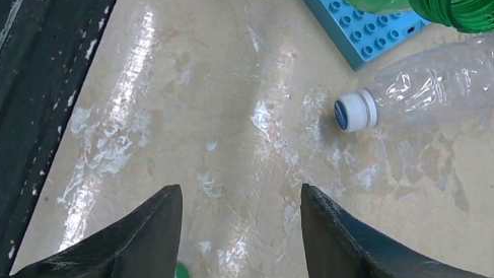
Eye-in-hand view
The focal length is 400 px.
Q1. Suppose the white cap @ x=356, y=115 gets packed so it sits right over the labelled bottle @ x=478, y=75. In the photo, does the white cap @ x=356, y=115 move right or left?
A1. right

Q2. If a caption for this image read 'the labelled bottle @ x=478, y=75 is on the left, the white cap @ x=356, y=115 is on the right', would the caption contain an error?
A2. yes

